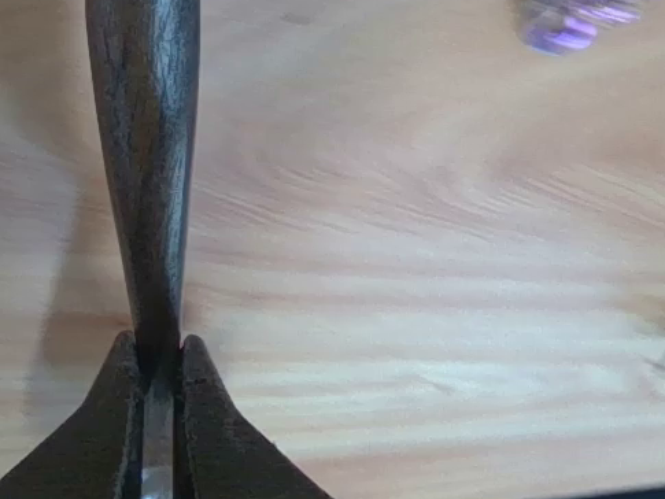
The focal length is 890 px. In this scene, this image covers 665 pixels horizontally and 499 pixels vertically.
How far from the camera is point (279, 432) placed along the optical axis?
0.800 ft

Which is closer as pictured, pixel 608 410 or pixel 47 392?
pixel 47 392

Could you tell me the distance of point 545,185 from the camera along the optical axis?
0.200 metres

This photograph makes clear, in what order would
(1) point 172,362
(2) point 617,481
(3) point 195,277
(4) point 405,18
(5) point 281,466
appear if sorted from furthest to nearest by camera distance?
1. (2) point 617,481
2. (3) point 195,277
3. (4) point 405,18
4. (1) point 172,362
5. (5) point 281,466

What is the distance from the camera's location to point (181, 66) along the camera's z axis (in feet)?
0.333

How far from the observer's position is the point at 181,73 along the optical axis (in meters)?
0.102

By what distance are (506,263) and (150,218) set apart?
0.121 m

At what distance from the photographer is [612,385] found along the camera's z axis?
0.298m

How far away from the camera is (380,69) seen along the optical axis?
155 millimetres

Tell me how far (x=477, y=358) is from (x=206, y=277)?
9.8cm

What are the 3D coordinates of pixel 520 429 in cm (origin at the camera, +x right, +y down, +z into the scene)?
(5.8, 5.8, 30.1)

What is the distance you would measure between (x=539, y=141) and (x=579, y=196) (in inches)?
1.03

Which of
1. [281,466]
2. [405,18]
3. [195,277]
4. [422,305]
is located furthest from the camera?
[422,305]

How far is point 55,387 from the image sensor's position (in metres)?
0.190

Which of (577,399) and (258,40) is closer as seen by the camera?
(258,40)

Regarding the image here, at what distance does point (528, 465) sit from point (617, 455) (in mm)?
42

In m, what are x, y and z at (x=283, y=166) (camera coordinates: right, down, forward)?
(-0.010, -0.015, 0.164)

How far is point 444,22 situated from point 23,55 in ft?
0.228

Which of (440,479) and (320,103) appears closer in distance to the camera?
(320,103)

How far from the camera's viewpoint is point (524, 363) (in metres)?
0.264

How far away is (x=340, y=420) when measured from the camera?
0.251m

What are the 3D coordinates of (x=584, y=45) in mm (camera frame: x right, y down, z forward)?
(44, -37, 170)

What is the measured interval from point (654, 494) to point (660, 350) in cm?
14.6
